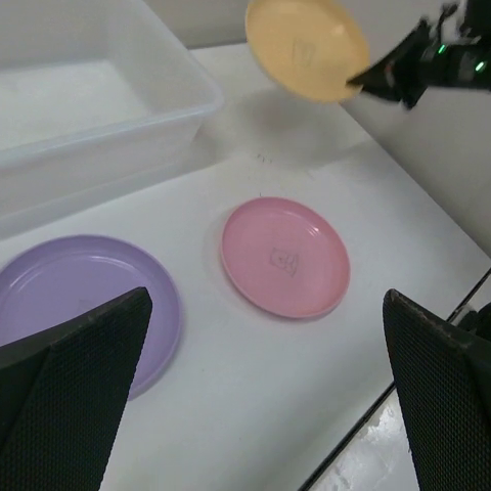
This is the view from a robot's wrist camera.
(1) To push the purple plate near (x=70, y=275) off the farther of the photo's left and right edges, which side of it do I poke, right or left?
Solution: left
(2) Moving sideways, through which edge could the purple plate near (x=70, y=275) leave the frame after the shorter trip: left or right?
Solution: left
